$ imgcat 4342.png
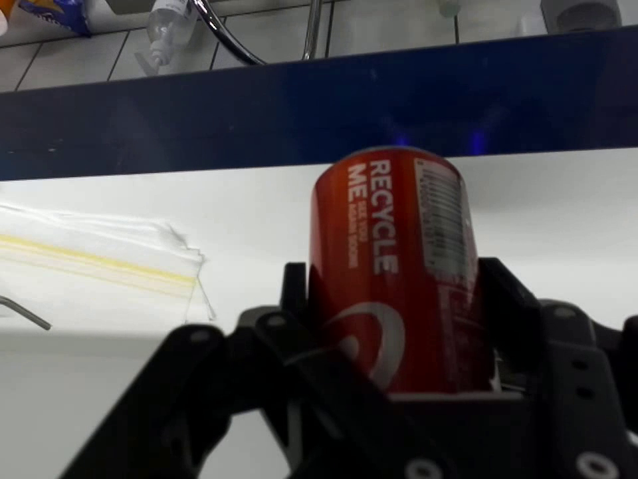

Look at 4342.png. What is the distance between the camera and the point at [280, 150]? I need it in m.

Depth: 0.231 meters.

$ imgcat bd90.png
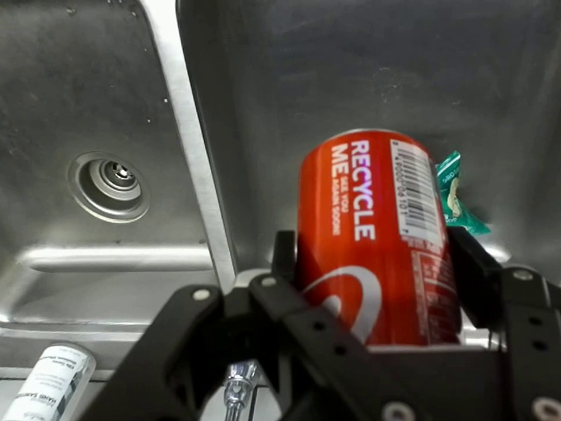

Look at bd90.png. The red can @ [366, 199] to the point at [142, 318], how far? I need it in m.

0.512 meters

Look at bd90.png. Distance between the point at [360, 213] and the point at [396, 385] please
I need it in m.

Approximately 0.072 meters.

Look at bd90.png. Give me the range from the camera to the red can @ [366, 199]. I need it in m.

About 0.142 meters from the camera.

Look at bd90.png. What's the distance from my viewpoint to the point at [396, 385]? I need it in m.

About 0.075 meters from the camera.

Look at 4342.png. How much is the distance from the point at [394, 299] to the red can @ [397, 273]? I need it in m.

About 0.008 meters apart.

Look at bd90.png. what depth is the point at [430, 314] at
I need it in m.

Estimated at 0.125 meters.

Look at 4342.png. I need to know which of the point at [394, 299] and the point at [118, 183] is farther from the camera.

The point at [118, 183], I'd say.

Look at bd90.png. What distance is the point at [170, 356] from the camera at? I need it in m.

Depth: 0.094 meters.

